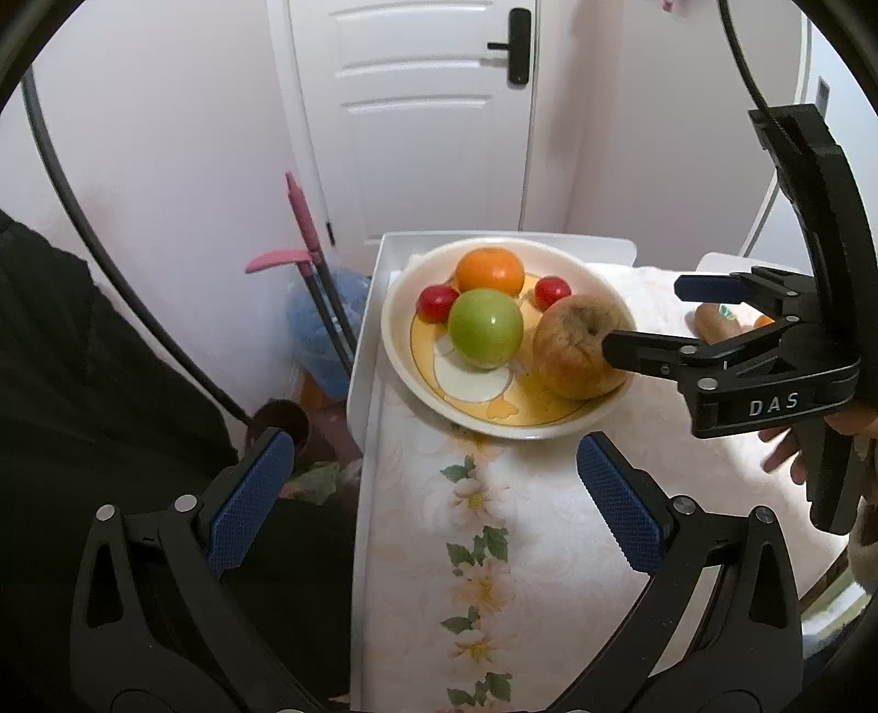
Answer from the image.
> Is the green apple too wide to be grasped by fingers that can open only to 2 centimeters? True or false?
true
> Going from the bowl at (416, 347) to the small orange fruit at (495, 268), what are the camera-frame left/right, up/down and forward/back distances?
right 6.1 centimeters, up 6.2 centimeters, back 0.1 centimeters
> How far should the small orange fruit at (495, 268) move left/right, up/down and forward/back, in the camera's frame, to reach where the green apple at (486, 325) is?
left 1.4 centimeters, down 4.6 centimeters, back 4.2 centimeters
